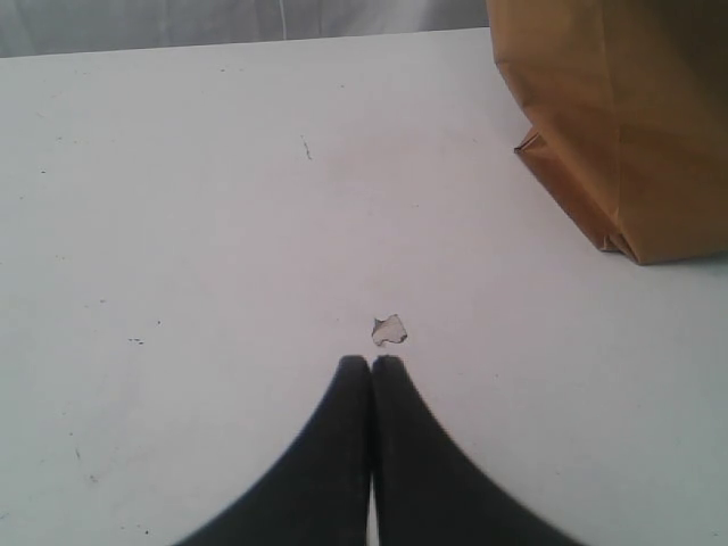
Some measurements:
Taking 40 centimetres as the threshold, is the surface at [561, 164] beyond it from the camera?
yes
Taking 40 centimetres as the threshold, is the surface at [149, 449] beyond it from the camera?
no
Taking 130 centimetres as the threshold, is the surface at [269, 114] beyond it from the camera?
no
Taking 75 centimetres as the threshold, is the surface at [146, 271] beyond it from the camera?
no
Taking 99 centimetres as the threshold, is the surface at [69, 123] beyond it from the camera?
no
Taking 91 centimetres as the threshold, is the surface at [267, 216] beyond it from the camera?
no
